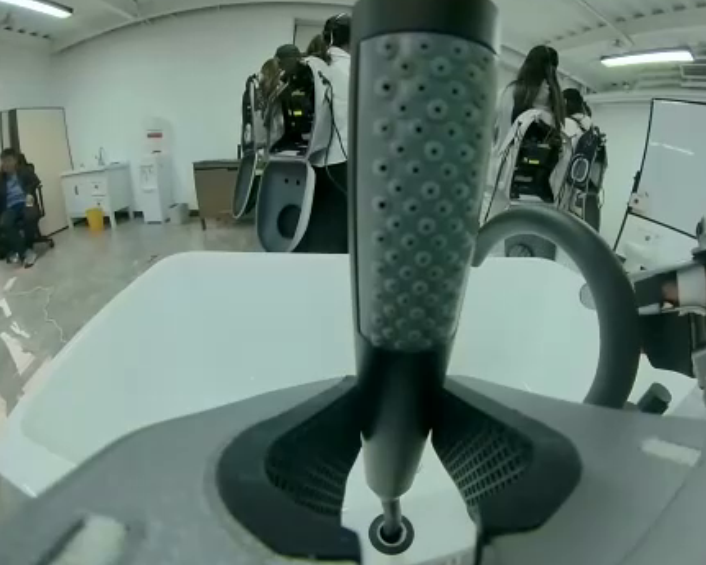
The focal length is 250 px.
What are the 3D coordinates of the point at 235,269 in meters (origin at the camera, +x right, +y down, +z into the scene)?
(-0.351, -0.035, 0.716)

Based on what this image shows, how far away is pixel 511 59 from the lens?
217.9cm

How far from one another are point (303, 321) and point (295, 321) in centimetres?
2.6

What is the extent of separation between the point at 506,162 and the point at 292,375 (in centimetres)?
123.1

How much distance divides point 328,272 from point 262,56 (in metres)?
3.020

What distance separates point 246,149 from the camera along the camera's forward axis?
1459mm

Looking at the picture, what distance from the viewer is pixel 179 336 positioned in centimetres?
64.9

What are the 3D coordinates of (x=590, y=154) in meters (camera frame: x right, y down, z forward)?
(1.373, -0.737, 0.933)

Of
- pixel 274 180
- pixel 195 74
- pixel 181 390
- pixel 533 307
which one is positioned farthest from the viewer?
pixel 195 74

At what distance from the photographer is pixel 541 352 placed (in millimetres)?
760

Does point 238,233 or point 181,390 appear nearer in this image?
point 181,390

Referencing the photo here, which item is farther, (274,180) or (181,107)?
(181,107)

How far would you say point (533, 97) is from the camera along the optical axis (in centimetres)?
74.0

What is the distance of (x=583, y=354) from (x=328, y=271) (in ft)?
2.982

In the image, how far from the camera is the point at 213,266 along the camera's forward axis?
71.7cm

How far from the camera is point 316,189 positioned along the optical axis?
1.018m

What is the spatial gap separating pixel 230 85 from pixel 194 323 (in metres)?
2.960

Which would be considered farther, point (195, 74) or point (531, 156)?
point (195, 74)

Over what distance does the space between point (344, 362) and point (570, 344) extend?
2.661 ft

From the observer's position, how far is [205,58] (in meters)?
2.028

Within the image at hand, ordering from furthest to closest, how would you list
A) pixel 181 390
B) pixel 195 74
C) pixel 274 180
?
pixel 195 74 > pixel 274 180 > pixel 181 390

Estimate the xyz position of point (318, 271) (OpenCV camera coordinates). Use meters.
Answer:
(-0.104, -0.034, 0.746)

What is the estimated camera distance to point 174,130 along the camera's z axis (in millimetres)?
2394
